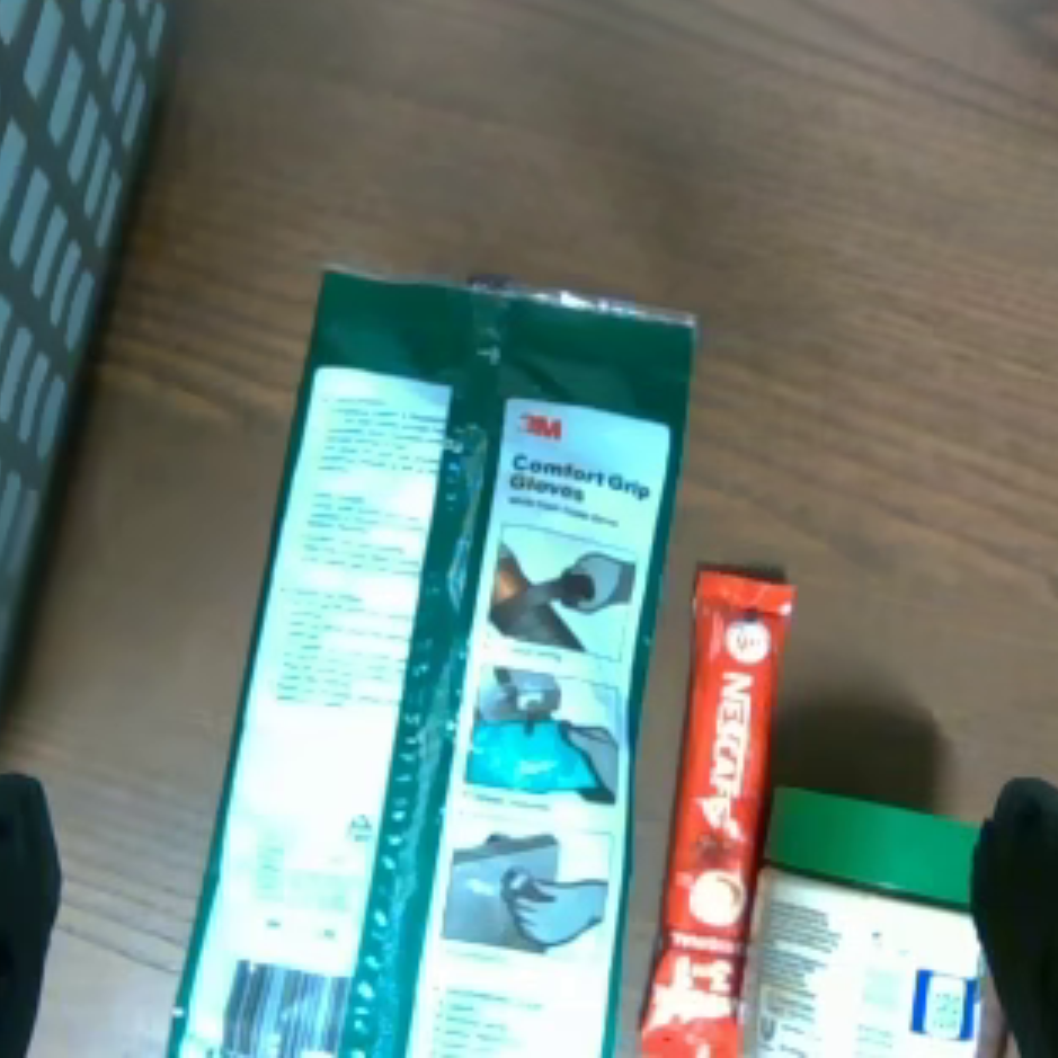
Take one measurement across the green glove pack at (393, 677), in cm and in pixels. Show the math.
Actual size ≈ 12.9 cm
Endpoints: (250, 661), (636, 704)
Apparent size = √((636 - 250)² + (704 - 661)²) = 388 px
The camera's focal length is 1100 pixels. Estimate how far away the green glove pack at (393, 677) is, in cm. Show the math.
Distance = focal length · actual size / apparent size = 1100 · 12.9 / 388 = 36.6 cm
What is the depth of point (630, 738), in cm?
36.8
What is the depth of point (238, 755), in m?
0.355
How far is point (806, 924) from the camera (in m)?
0.310
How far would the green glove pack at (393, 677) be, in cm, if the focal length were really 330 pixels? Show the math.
Distance = focal length · actual size / apparent size = 330 · 12.9 / 388 = 11.0 cm
